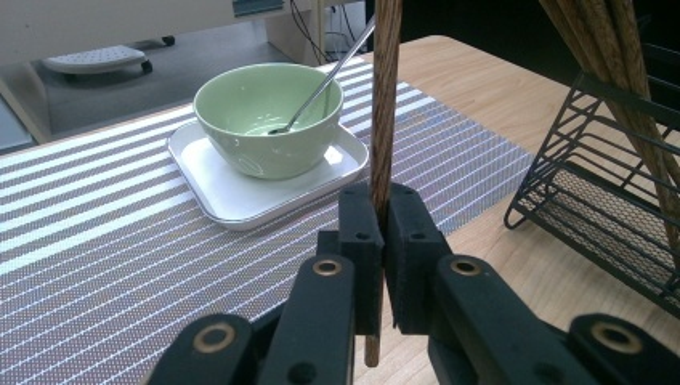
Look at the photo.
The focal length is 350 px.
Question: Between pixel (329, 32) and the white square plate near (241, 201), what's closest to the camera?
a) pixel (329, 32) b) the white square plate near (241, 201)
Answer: b

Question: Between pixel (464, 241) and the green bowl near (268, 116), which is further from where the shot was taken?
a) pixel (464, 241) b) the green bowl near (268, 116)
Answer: b

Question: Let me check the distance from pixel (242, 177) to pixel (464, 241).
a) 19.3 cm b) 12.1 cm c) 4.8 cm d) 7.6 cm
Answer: a

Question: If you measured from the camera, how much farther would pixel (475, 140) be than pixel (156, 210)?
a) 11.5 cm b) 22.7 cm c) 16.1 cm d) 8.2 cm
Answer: d

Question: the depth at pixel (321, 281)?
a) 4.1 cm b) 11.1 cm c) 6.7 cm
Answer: c

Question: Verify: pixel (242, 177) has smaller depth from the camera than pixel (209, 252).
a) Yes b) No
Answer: b

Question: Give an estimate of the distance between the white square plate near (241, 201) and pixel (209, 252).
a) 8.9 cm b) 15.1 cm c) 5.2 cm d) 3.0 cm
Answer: c

